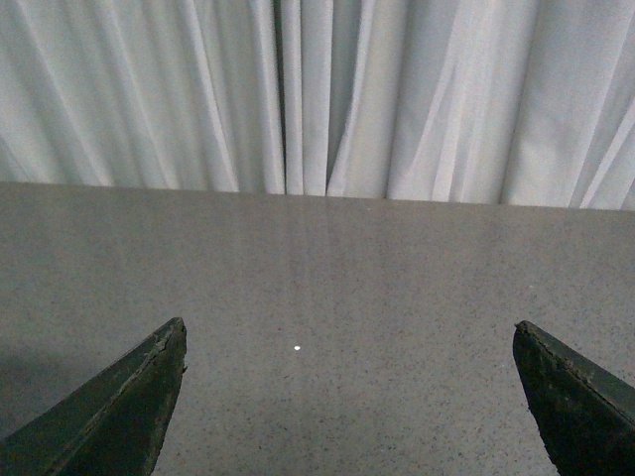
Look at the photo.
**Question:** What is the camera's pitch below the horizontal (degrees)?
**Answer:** ~31 degrees

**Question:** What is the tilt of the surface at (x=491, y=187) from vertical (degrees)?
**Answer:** ~4 degrees

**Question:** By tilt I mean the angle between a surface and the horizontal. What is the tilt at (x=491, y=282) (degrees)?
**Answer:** ~0 degrees

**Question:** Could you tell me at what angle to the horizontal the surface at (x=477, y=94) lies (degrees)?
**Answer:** ~85 degrees

